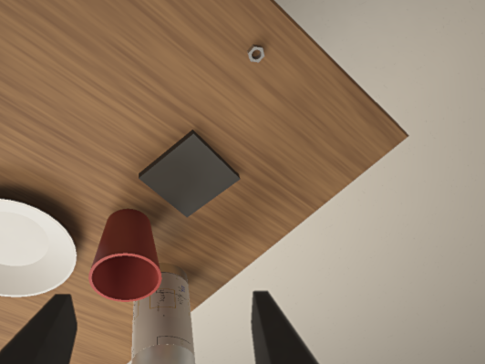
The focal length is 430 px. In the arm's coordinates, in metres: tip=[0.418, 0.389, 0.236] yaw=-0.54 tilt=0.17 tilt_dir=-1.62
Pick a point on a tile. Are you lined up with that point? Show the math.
Tile: at (189, 174)
Going straight down, the gripper lands at: (152, 4)
Offset right in the image ≈ 0.023 m
Offset up in the image ≈ -0.163 m
Image right, in the arm's axes = (cos(yaw), sin(yaw)) = (cos(-0.54), sin(-0.54)) = (0.858, -0.514)
Image up, in the arm's axes = (-sin(yaw), cos(yaw)) = (0.514, 0.858)
Move = offset right · image right + offset up · image up = 0.023 · (0.858, -0.514) + (-0.163) · (0.514, 0.858) = (-0.064, -0.152) m
Goal = tip + move = (0.418, 0.389) + (-0.064, -0.152) = (0.354, 0.237) m
Length of the move = √((-0.064)² + (-0.152)²) = 0.165 m
Lined up (within 0.02 m)? 0.165 ≥ 0.02, so no
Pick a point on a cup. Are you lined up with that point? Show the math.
Cup: at (126, 270)
Going straight down, the gripper lands at: (152, 4)
Offset right in the image ≈ -0.053 m
Offset up in the image ≈ -0.262 m
Image right, in the arm's axes = (cos(yaw), sin(yaw)) = (cos(-0.54), sin(-0.54)) = (0.858, -0.514)
Image up, in the arm's axes = (-sin(yaw), cos(yaw)) = (0.514, 0.858)
Move = offset right · image right + offset up · image up = -0.053 · (0.858, -0.514) + (-0.262) · (0.514, 0.858) = (-0.180, -0.198) m
Goal = tip + move = (0.418, 0.389) + (-0.180, -0.198) = (0.238, 0.191) m
Length of the move = √((-0.180)² + (-0.198)²) = 0.268 m
Lined up (within 0.02 m)? 0.268 ≥ 0.02, so no
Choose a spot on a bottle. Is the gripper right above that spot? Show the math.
Bottle: at (164, 346)
Going straight down, the gripper lands at: (152, 4)
Offset right in the image ≈ -0.015 m (as if seen from straight overhead; perspective puts the point's pixel right of the landing spot)
Offset up in the image ≈ -0.300 m
Image right, in the arm's axes = (cos(yaw), sin(yaw)) = (cos(-0.54), sin(-0.54)) = (0.858, -0.514)
Image up, in the arm's axes = (-sin(yaw), cos(yaw)) = (0.514, 0.858)
Move = offset right · image right + offset up · image up = -0.015 · (0.858, -0.514) + (-0.300) · (0.514, 0.858) = (-0.167, -0.250) m
Goal = tip + move = (0.418, 0.389) + (-0.167, -0.250) = (0.251, 0.139) m
Length of the move = √((-0.167)² + (-0.250)²) = 0.301 m
Lined up (within 0.02 m)? 0.301 ≥ 0.02, so no
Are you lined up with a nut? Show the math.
Nut: at (259, 56)
Going straight down, the gripper lands at: (152, 4)
Offset right in the image ≈ 0.089 m
Offset up in the image ≈ -0.046 m
Image right, in the arm's axes = (cos(yaw), sin(yaw)) = (cos(-0.54), sin(-0.54)) = (0.858, -0.514)
Image up, in the arm's axes = (-sin(yaw), cos(yaw)) = (0.514, 0.858)
Move = offset right · image right + offset up · image up = 0.089 · (0.858, -0.514) + (-0.046) · (0.514, 0.858) = (0.053, -0.085) m
Goal = tip + move = (0.418, 0.389) + (0.053, -0.085) = (0.471, 0.304) m
Length of the move = √(0.053² + (-0.085)²) = 0.100 m
Lined up (within 0.02 m)? 0.100 ≥ 0.02, so no
